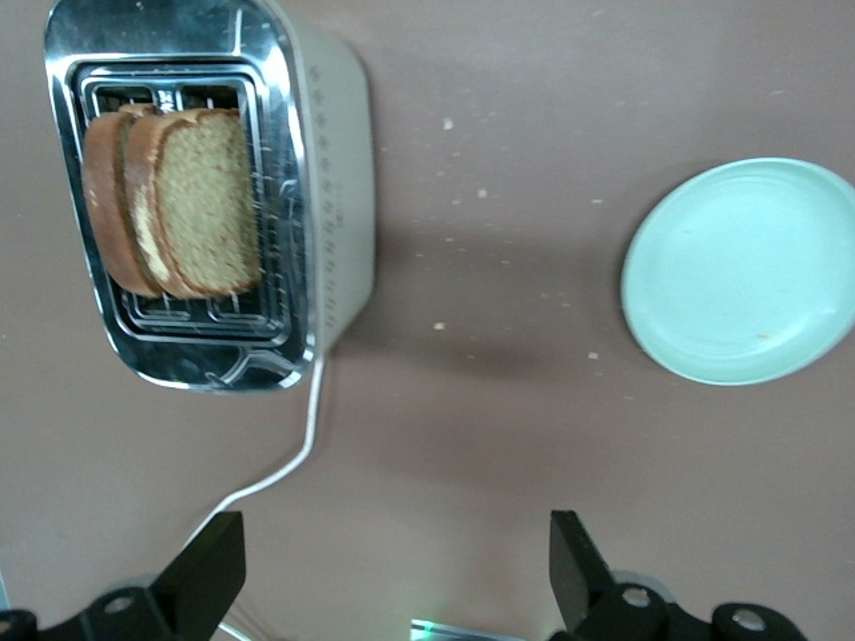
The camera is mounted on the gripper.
Input: The blue plate at (738, 287) lands on which side, right or left, if the image is flipped top-to-bottom?
1. right 2. left
Output: 1
Input: To drag the blue plate at (738, 287) toward the centre of the photo, which way should it be pulled, left or right?
1. right 2. left
Output: 2
